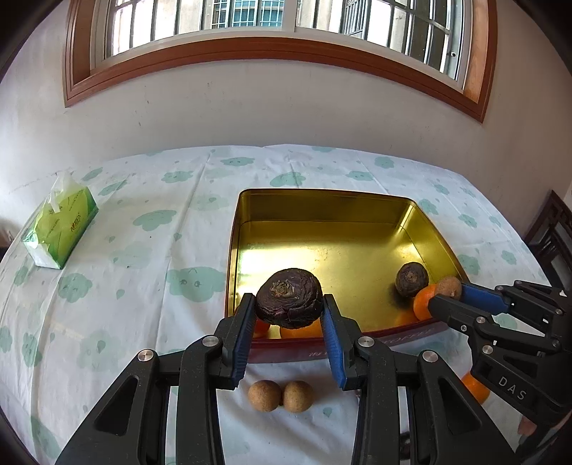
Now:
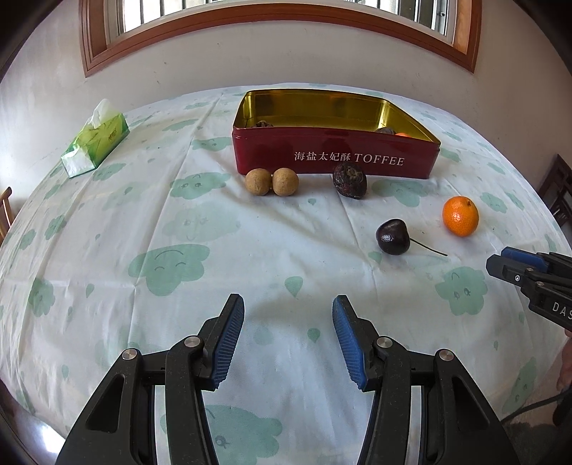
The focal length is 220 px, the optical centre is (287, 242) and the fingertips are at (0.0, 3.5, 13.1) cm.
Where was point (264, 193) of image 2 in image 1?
[273, 408]
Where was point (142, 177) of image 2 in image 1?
[114, 328]
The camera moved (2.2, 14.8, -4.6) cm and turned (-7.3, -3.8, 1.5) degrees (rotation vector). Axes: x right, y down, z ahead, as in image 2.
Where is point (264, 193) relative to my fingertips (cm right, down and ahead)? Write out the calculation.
Same point in image 1: (273, 408)
Lens distortion: too large to triangulate
Depth by eye ≈ 18.9 cm
Right of the camera = (x − centre x) × depth / focal length = (264 − 287) × 18.9 / 220 = -2.0 cm
Down from the camera = (y − centre y) × depth / focal length = (193 − 242) × 18.9 / 220 = -4.2 cm
Offset = (right, down, depth) − fingertips = (-2.0, -4.2, 18.9) − (0.0, 3.5, 13.1) = (-2.0, -7.7, 5.8) cm
Between the fingers? no
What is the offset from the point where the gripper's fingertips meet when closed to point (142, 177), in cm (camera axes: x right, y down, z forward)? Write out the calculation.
Same point in image 1: (114, 328)
Lens distortion: too large to triangulate
Depth by eye ≈ 22.2 cm
Right of the camera ≈ -18.0 cm
Down from the camera ≈ -8.1 cm
Offset = (right, down, depth) − fingertips = (-18.0, -8.1, 22.2) − (0.0, 3.5, 13.1) = (-18.0, -11.6, 9.1) cm
Between the fingers? no
